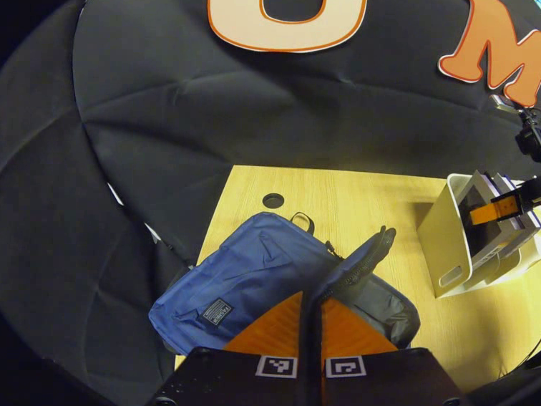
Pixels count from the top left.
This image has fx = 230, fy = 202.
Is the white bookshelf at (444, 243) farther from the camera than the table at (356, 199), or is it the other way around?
the table
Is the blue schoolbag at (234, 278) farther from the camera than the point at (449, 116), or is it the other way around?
the point at (449, 116)
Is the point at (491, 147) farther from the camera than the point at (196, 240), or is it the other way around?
the point at (196, 240)
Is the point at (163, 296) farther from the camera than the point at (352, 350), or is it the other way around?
the point at (163, 296)
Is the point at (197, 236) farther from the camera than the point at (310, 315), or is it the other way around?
the point at (197, 236)
